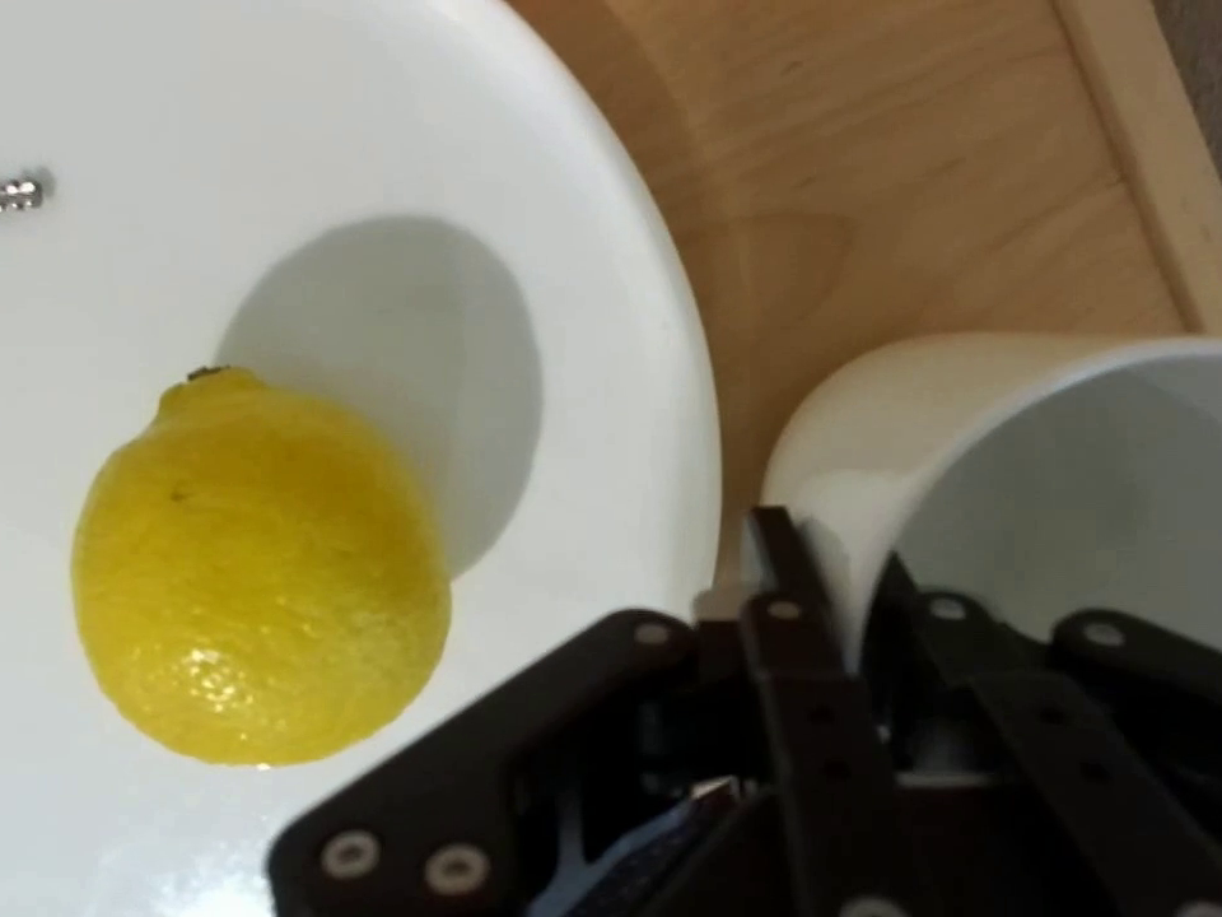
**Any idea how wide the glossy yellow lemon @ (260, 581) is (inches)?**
2.6

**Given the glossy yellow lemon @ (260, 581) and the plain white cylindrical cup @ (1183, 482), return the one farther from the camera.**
plain white cylindrical cup

